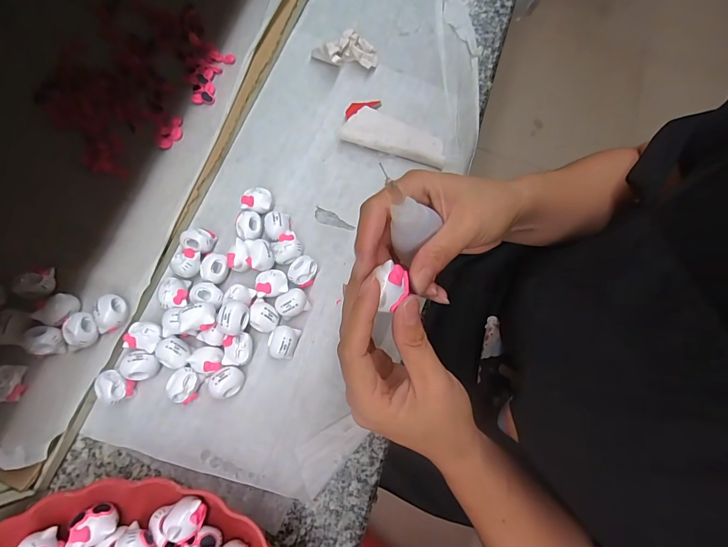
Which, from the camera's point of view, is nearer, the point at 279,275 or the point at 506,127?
the point at 279,275

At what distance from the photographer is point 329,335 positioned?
304 mm

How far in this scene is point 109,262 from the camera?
0.30 metres

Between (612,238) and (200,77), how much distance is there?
371 millimetres

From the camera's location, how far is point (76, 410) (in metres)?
0.27

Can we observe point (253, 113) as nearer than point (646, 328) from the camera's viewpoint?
No

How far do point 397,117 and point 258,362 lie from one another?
25.9 cm

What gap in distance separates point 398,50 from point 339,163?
5.94 inches

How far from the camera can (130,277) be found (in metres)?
0.29

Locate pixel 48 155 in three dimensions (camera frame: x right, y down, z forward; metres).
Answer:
(-0.272, -0.101, 0.319)

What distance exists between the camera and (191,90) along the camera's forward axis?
13.40 inches

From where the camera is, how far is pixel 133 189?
1.040 ft

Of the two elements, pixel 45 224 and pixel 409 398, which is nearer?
pixel 409 398

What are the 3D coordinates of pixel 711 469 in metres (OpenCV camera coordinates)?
(0.152, 0.086, 0.162)

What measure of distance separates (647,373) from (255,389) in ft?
0.84

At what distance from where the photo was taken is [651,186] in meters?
0.27

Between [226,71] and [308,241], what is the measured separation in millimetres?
186

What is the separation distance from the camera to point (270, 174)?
34.0cm

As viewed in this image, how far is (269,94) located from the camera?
0.36m

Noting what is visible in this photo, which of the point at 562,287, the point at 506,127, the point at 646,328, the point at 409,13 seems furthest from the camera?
the point at 506,127

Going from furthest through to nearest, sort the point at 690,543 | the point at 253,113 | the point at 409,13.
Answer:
the point at 409,13 > the point at 253,113 > the point at 690,543

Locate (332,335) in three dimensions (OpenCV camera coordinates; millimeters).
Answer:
(-26, 51, 305)

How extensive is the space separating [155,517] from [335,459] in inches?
4.90
